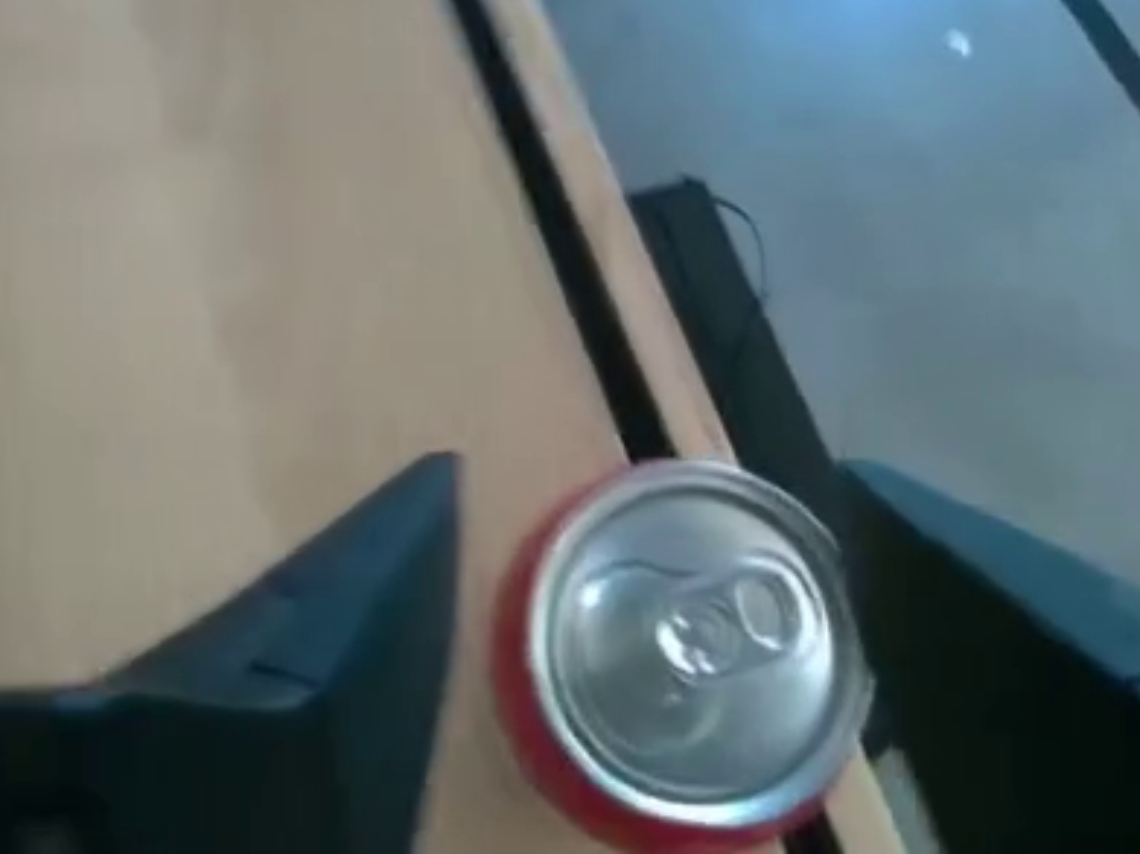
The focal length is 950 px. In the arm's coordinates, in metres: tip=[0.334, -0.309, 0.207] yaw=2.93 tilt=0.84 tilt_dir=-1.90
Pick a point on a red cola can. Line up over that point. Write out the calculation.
Red cola can: pixel (677, 660)
Spot straight below the gripper: (609, 586)
Offset right in the picture ≈ 0.011 m
Offset up in the picture ≈ -0.011 m
Picture right, in the arm's axes = (cos(yaw), sin(yaw)) = (cos(2.93), sin(2.93)) = (-0.978, 0.210)
Picture up, in the arm's axes = (-sin(yaw), cos(yaw)) = (-0.210, -0.978)
Move = offset right * picture right + offset up * picture up = 0.011 * (-0.978, 0.210) + (-0.011) * (-0.210, -0.978) = (-0.008, 0.013) m
New position = tip + move = (0.334, -0.309) + (-0.008, 0.013) = (0.326, -0.296) m
Distance to move = sqrt((-0.008)^2 + 0.013^2) = 0.015 m
Lined up before the move (within 0.02 m)? 0.015 < 0.02, so yes
